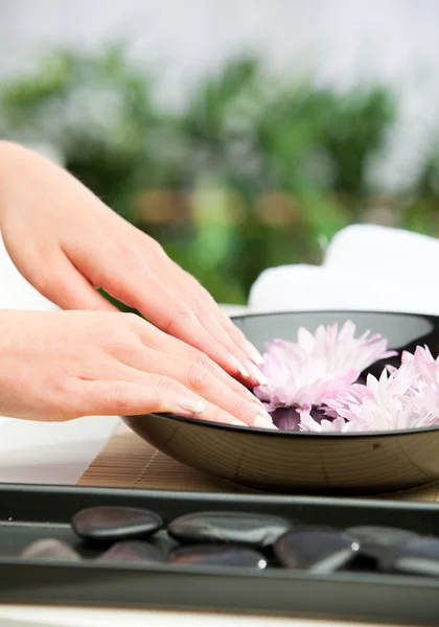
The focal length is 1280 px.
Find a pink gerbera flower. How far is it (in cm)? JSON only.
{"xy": [317, 365], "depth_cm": 82.9}
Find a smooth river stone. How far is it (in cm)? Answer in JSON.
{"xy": [229, 528], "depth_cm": 63.3}
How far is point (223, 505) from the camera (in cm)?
65.4
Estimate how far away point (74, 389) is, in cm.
71.3
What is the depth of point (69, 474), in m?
0.78
